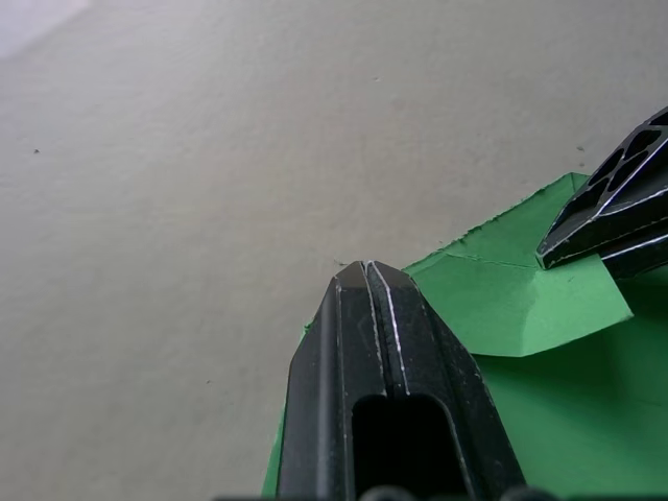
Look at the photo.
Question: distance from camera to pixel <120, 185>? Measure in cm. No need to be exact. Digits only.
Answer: 12

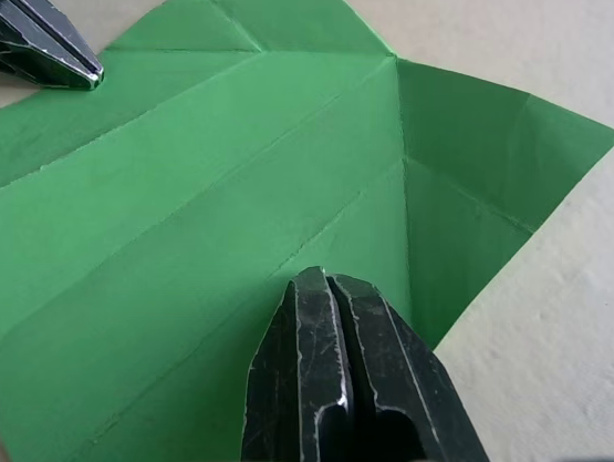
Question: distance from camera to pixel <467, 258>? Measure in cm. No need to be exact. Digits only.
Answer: 10

